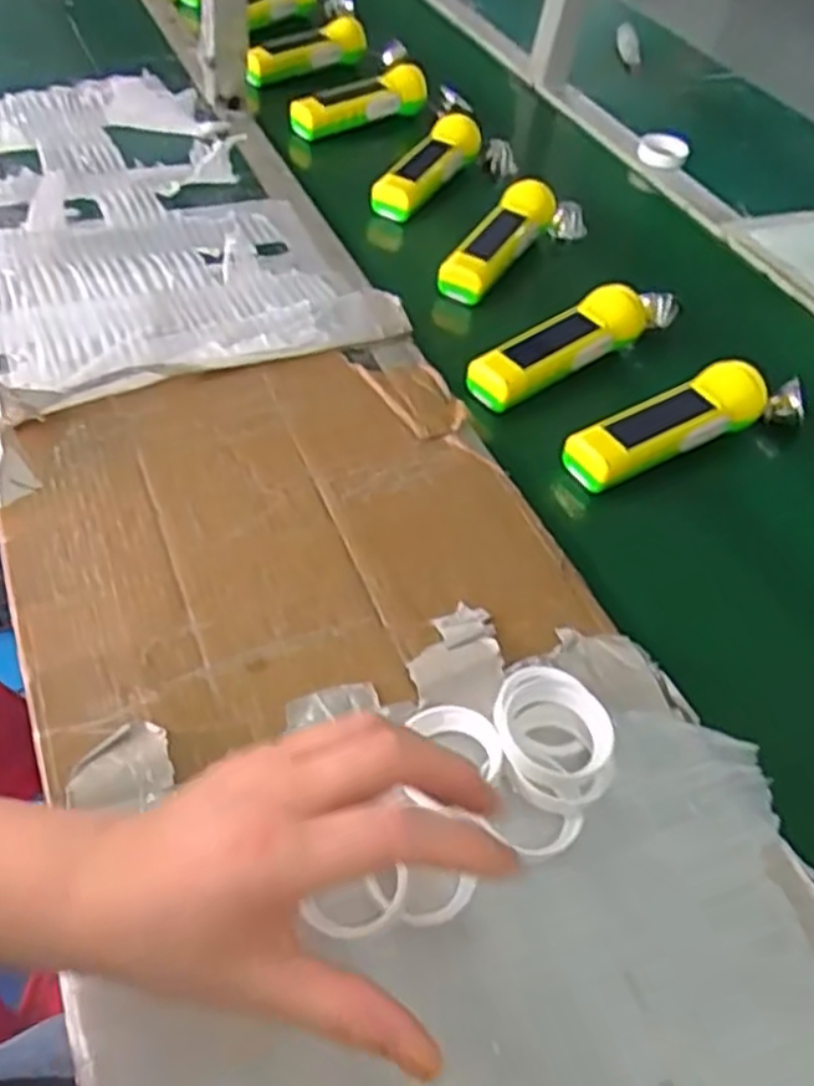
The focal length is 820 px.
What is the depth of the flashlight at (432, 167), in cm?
79.1
